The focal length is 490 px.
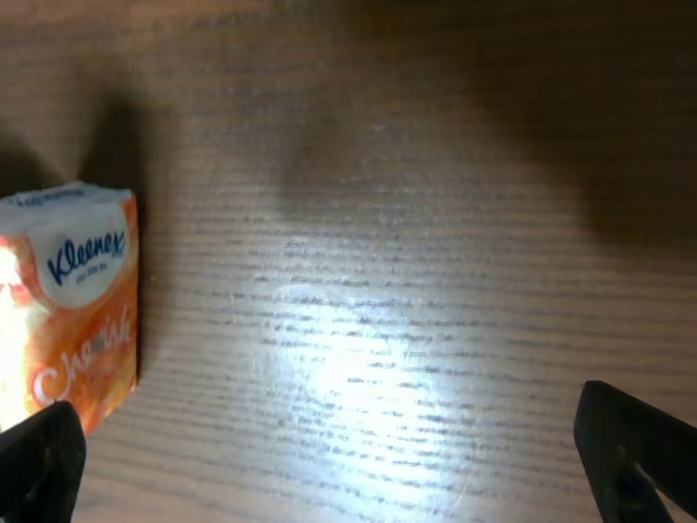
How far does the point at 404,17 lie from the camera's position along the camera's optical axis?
0.403ft

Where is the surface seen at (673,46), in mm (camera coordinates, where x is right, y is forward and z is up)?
(74, 115, 49)

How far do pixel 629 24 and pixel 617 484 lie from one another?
98 mm

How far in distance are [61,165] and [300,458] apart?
127mm

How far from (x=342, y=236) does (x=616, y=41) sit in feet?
0.269

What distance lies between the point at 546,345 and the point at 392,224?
5.5 centimetres

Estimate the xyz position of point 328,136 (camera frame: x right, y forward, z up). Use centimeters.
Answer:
(-0.6, 13.5, 3.4)

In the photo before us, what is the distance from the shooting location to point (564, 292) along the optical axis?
0.447 feet

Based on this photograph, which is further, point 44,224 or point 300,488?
point 300,488

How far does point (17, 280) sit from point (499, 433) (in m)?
0.139

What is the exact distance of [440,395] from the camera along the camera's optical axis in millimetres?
153

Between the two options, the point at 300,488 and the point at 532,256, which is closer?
the point at 532,256

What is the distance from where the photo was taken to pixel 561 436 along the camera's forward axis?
0.149 meters

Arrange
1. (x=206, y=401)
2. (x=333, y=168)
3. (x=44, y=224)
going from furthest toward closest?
(x=206, y=401)
(x=333, y=168)
(x=44, y=224)

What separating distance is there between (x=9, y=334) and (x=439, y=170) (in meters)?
0.116

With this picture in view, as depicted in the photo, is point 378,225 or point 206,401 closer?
point 378,225

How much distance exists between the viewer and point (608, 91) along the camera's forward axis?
12.0 centimetres

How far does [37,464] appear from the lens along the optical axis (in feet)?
0.256

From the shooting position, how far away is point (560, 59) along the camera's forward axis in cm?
12.0

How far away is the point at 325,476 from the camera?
17.1cm

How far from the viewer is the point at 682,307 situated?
0.132 metres

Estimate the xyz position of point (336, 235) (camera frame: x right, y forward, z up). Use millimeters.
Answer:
(-4, 143, 8)

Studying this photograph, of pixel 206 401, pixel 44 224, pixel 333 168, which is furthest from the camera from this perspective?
pixel 206 401
